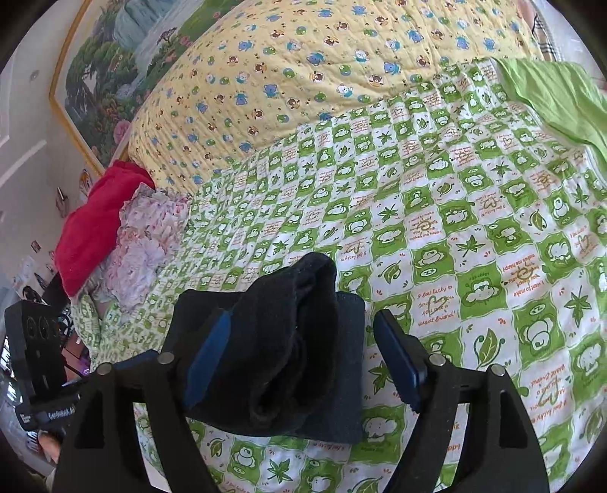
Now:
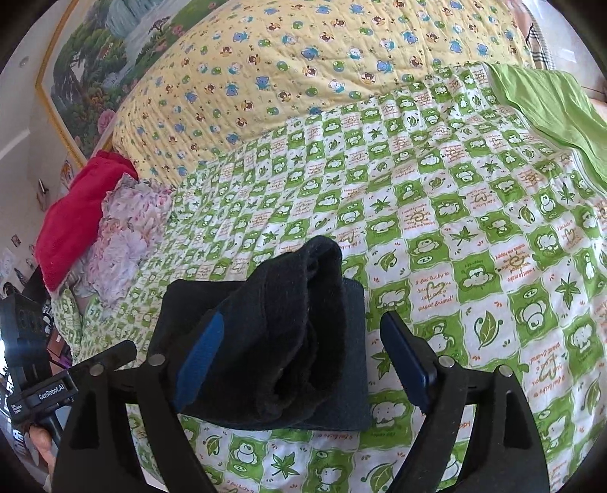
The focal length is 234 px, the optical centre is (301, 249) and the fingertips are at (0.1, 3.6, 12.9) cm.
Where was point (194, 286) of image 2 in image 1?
[203, 297]
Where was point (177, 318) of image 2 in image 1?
[188, 327]
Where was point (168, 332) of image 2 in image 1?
[180, 339]
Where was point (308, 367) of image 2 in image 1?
[295, 381]
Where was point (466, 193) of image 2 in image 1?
[475, 199]
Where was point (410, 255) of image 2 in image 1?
[414, 267]
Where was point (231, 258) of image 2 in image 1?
[242, 268]
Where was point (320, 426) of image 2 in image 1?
[313, 436]
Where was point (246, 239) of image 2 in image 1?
[257, 248]
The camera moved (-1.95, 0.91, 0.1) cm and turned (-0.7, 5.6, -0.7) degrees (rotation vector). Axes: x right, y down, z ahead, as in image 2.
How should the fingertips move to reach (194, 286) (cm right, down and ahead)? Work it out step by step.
In image 1: (203, 297)
Lens distortion: small
Without the rotation = (203, 297) rotated by (0.7, -5.6, 0.7) degrees = (175, 295)
Parallax in x = 175 - 194 = -19 px
Pixels from centre = 175 - 301 = -126 px
Depth = (focal length · move right - pixels from centre · move ahead) / parallax = (234 · (-1.95) - (-126) · 0.1) / (-19) = (-456.3 - (-12.6)) / (-19) = -443.7 / (-19) = 23.4 cm
Right of the camera ≈ -11.6 cm
Down from the camera ≈ 4.0 cm
Offset = (right, down, depth) - fingertips = (-11.6, 4.0, 23.4) - (0.1, 3.6, 12.9) = (-11.7, 0.4, 10.5) cm
Between the fingers? no
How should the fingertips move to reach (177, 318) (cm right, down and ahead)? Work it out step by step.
In image 1: (188, 327)
Lens distortion: significant, but it mostly cancels in the depth
Without the rotation = (188, 327) rotated by (0.7, -5.6, 0.7) degrees = (158, 326)
Parallax in x = 158 - 177 = -19 px
Pixels from centre = 158 - 301 = -143 px
Depth = (focal length · move right - pixels from centre · move ahead) / parallax = (234 · (-1.95) - (-143) · 0.1) / (-19) = (-456.3 - (-14.3)) / (-19) = -442 / (-19) = 23.3 cm
Right of the camera ≈ -14.3 cm
Down from the camera ≈ 7.9 cm
Offset = (right, down, depth) - fingertips = (-14.3, 7.9, 23.3) - (0.1, 3.6, 12.9) = (-14.4, 4.3, 10.4) cm
Between the fingers? no
